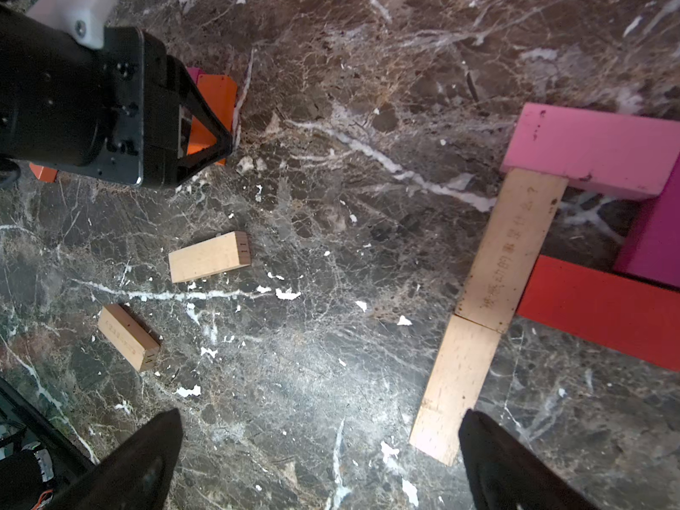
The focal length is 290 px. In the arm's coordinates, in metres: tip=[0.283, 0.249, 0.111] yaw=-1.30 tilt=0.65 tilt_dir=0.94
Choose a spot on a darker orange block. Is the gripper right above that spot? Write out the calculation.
Darker orange block: at (629, 315)
Spot straight below the gripper: (385, 351)
Error right in the picture: about 0.110 m
Error up in the picture: about 0.031 m
Picture right, in the arm's axes = (cos(yaw), sin(yaw)) = (cos(-1.30), sin(-1.30)) = (0.267, -0.964)
Picture up, in the arm's axes = (-sin(yaw), cos(yaw)) = (0.964, 0.267)
Move = error right * picture right + error up * picture up = 0.110 * (0.267, -0.964) + 0.031 * (0.964, 0.267) = (0.059, -0.098) m
Goal = tip + move = (0.283, 0.249) + (0.059, -0.098) = (0.342, 0.151) m
Distance to move = sqrt(0.059^2 + (-0.098)^2) = 0.114 m
Lined up (within 0.02 m)? 0.114 >= 0.02, so no
